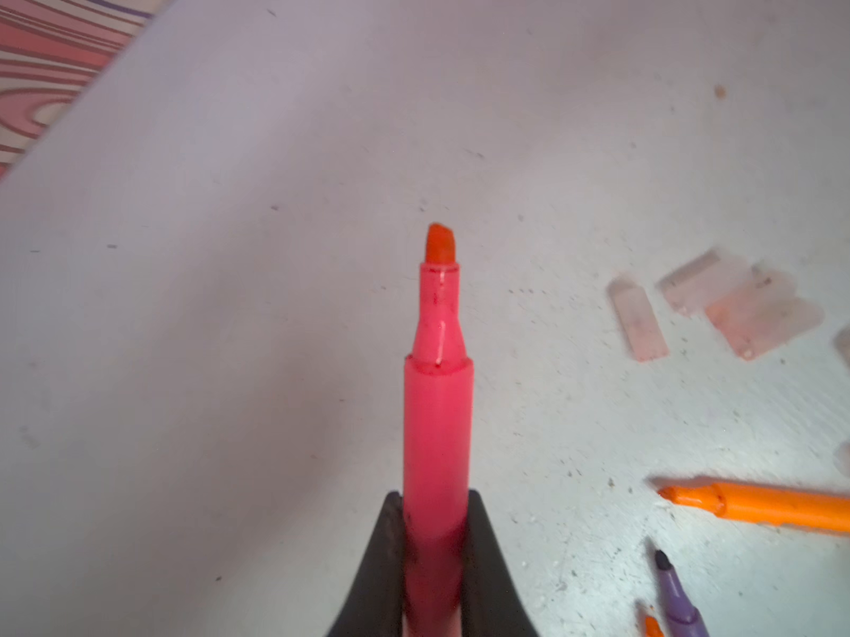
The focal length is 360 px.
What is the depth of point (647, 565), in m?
0.178
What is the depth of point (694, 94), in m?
0.211
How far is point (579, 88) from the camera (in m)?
0.226
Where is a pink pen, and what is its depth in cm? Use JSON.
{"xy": [432, 589], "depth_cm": 6.7}
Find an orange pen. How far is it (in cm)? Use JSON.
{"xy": [843, 516], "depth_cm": 15.7}
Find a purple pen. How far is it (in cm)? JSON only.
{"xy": [684, 618], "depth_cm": 16.3}
